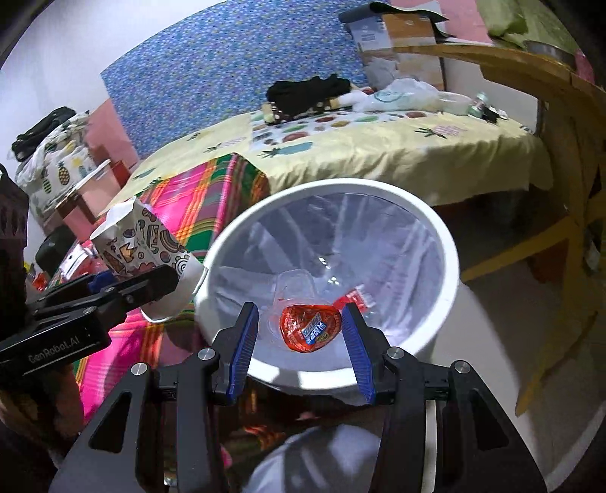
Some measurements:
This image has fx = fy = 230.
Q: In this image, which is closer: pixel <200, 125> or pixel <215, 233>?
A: pixel <215, 233>
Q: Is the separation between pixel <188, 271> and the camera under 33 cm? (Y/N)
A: Y
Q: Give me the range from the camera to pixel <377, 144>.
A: 54.2 cm
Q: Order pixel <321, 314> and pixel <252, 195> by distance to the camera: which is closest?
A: pixel <321, 314>
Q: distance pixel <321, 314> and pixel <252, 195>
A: 38.7 cm
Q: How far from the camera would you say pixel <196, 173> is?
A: 46.8 cm
